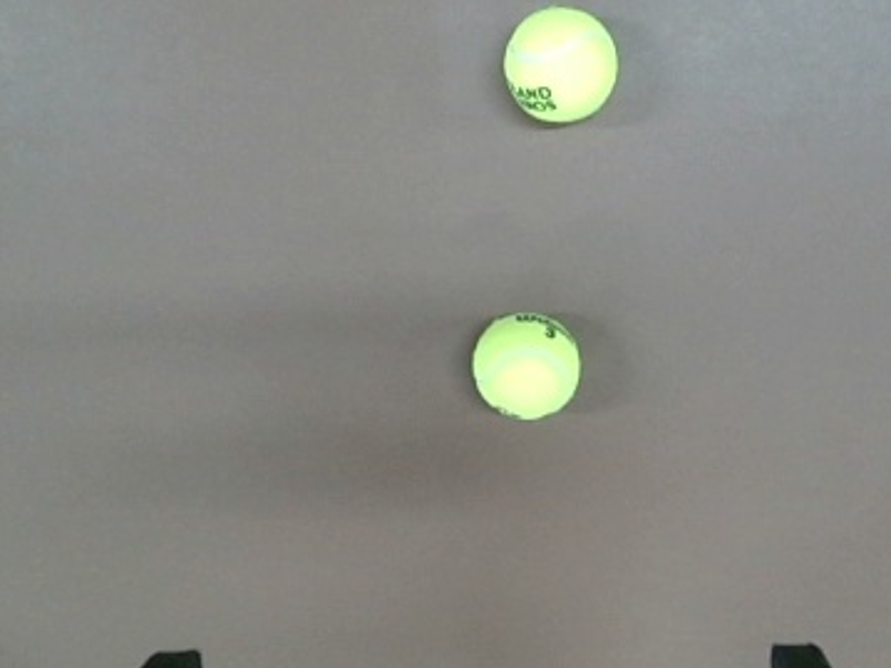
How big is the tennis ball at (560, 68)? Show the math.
Real size ≈ 6.6 cm
Edges: (560, 8), (560, 122)
Size in the image = 122 - 8 = 114 px
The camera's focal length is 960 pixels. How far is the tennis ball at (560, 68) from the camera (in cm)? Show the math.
Depth = focal length * real size / size in the image = 960 * 6.6 / 114 = 55.6 cm
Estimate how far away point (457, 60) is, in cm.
61.6
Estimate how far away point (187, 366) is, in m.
0.663
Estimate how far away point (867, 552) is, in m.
0.665
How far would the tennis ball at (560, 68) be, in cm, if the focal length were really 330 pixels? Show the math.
Depth = focal length * real size / size in the image = 330 * 6.6 / 114 = 19.1 cm
